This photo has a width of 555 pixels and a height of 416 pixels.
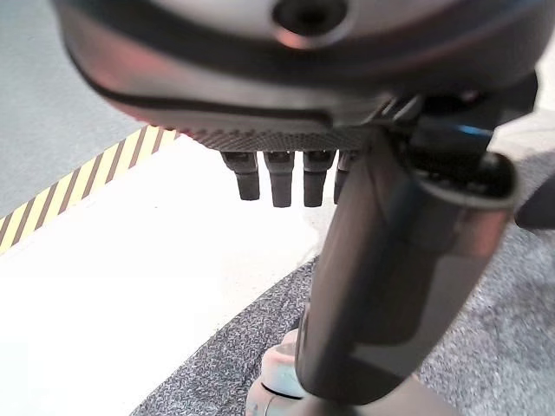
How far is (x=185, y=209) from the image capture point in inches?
22.65

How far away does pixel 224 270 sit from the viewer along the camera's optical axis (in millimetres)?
534

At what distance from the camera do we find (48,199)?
60.8 centimetres

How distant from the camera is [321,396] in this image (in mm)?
114

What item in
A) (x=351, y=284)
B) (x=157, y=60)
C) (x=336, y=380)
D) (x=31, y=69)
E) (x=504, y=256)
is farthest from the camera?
(x=31, y=69)

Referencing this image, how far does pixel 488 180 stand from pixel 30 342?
0.771 metres

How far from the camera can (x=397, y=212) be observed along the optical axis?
62 millimetres

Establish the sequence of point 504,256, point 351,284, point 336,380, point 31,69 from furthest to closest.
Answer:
point 31,69, point 504,256, point 336,380, point 351,284

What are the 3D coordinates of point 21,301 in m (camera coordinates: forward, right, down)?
(0.544, -0.561, 0.173)

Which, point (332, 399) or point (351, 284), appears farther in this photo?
point (332, 399)

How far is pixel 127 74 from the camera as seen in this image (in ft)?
0.167

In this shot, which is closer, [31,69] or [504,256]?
[504,256]

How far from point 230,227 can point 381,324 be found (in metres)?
0.503

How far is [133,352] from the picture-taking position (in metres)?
0.504

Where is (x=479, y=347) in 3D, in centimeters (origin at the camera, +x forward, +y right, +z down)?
(46.3, 32.8, 22.7)

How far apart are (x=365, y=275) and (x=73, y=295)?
675 millimetres

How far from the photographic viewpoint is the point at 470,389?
449 millimetres

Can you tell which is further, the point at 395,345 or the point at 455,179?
the point at 395,345

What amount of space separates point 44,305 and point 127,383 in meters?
0.243

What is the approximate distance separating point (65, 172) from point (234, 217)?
1.413 ft

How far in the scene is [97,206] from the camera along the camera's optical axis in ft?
1.944

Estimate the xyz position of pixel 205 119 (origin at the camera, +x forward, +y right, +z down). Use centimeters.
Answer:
(6.4, -2.1, -2.4)

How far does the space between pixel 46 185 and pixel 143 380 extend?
500 millimetres
